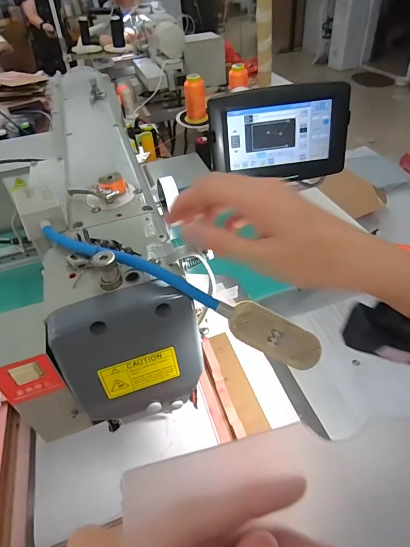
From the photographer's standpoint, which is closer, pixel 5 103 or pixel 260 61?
pixel 260 61

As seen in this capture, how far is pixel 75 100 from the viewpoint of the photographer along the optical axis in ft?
2.011

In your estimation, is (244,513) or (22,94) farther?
(22,94)

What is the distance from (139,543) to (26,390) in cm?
18.7

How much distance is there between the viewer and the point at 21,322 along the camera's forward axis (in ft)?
0.884

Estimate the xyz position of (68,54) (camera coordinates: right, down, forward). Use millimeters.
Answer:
(-572, -918, 1426)

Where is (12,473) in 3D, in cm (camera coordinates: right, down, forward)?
(-22.1, 22.8, 42.6)

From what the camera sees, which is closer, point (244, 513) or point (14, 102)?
point (244, 513)

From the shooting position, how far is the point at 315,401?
0.469m

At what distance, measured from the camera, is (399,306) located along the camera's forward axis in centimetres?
23.5

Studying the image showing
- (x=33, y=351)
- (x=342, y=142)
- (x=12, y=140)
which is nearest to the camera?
(x=33, y=351)

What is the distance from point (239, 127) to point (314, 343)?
14.01 inches

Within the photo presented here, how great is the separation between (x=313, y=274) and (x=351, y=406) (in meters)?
0.311

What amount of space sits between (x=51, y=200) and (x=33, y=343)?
14.8cm

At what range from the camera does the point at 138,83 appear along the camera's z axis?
1.725m

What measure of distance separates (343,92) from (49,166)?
42.2cm

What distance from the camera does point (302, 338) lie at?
27.9 centimetres

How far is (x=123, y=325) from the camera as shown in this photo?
10.46 inches

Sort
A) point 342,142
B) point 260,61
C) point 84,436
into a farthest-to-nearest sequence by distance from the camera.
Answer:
point 260,61, point 342,142, point 84,436

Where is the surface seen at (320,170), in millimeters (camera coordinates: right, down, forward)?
(185, -165, 559)

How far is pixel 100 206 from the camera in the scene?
36.1cm

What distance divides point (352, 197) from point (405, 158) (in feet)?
2.681

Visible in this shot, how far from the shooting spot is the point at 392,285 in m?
0.231
